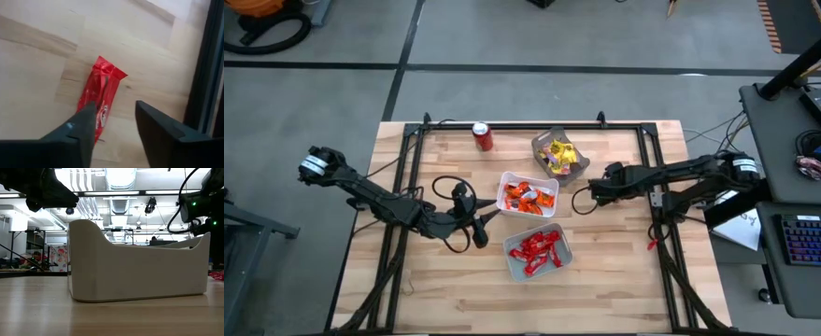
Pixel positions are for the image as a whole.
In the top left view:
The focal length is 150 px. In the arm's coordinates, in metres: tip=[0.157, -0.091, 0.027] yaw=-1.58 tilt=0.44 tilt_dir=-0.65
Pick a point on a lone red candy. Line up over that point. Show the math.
Lone red candy: at (98, 95)
Spot straight below the gripper: (106, 102)
Error right in the image ≈ -0.009 m
Error up in the image ≈ 0.008 m
Image right, in the arm's axes = (cos(yaw), sin(yaw)) = (cos(-1.58), sin(-1.58)) = (-0.009, -1.000)
Image up, in the arm's axes = (-sin(yaw), cos(yaw)) = (1.000, -0.009)
Move = error right * image right + error up * image up = -0.009 * (-0.009, -1.000) + 0.008 * (1.000, -0.009) = (0.008, 0.009) m
Target = tip + move = (0.157, -0.091) + (0.008, 0.009) = (0.165, -0.082) m
Distance to move = sqrt(0.008^2 + 0.009^2) = 0.012 m
Lined up to begin with (within 0.02 m)? 0.012 < 0.02, so yes
